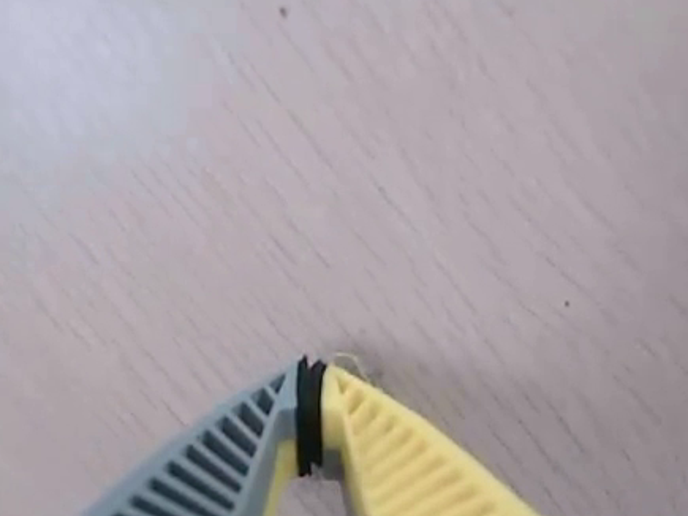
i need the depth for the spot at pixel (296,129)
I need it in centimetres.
About 12.0 centimetres from the camera.

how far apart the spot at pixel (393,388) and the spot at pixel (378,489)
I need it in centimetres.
3.6 centimetres or so.

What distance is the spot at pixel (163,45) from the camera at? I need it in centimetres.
Maybe 11.7 centimetres.

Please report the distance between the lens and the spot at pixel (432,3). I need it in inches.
Its depth is about 4.5 inches.

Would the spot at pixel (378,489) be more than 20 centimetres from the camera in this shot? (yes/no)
no

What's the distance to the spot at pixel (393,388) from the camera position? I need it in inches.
5.1 inches from the camera.

